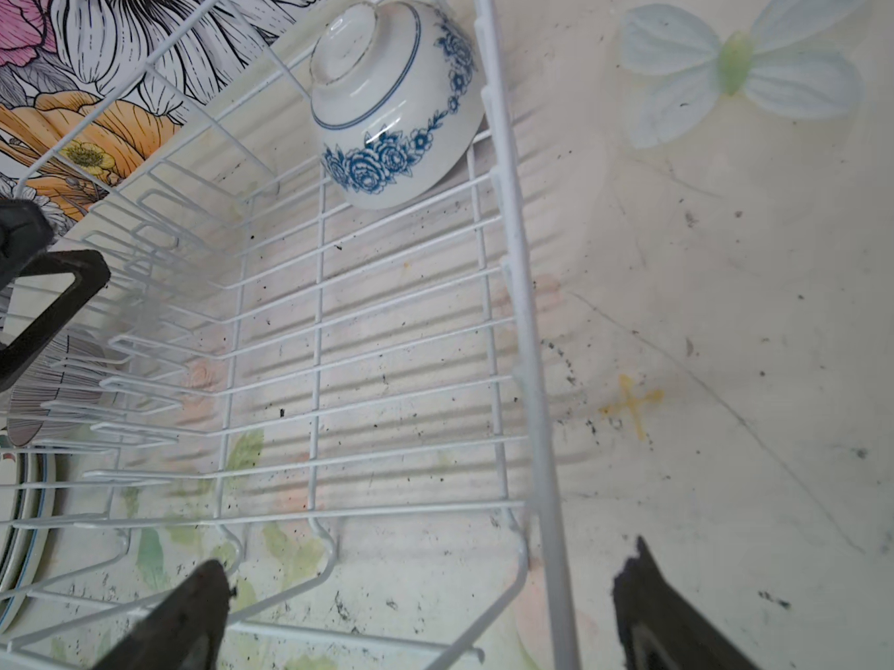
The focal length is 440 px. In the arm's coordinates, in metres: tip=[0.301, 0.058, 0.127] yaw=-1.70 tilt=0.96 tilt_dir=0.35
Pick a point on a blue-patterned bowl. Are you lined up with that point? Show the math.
Blue-patterned bowl: at (395, 67)
Spot straight below the gripper: (570, 542)
Offset right in the image ≈ -0.042 m
Offset up in the image ≈ 0.207 m
Image right, in the arm's axes = (cos(yaw), sin(yaw)) = (cos(-1.70), sin(-1.70)) = (-0.129, -0.992)
Image up, in the arm's axes = (-sin(yaw), cos(yaw)) = (0.992, -0.129)
Move = offset right * image right + offset up * image up = -0.042 * (-0.129, -0.992) + 0.207 * (0.992, -0.129) = (0.211, 0.015) m
Goal = tip + move = (0.301, 0.058) + (0.211, 0.015) = (0.512, 0.073) m
Distance to move = sqrt(0.211^2 + 0.015^2) = 0.212 m
Lined up (within 0.02 m)? 0.212 >= 0.02, so no
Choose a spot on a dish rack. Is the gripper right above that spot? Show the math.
Dish rack: at (303, 306)
Spot straight below the gripper: (570, 542)
Offset right in the image ≈ -0.174 m
Offset up in the image ≈ 0.141 m
Image right, in the arm's axes = (cos(yaw), sin(yaw)) = (cos(-1.70), sin(-1.70)) = (-0.129, -0.992)
Image up, in the arm's axes = (-sin(yaw), cos(yaw)) = (0.992, -0.129)
Move = offset right * image right + offset up * image up = -0.174 * (-0.129, -0.992) + 0.141 * (0.992, -0.129) = (0.162, 0.154) m
Goal = tip + move = (0.301, 0.058) + (0.162, 0.154) = (0.463, 0.212) m
Distance to move = sqrt(0.162^2 + 0.154^2) = 0.224 m
Lined up (within 0.02 m)? 0.224 >= 0.02, so no
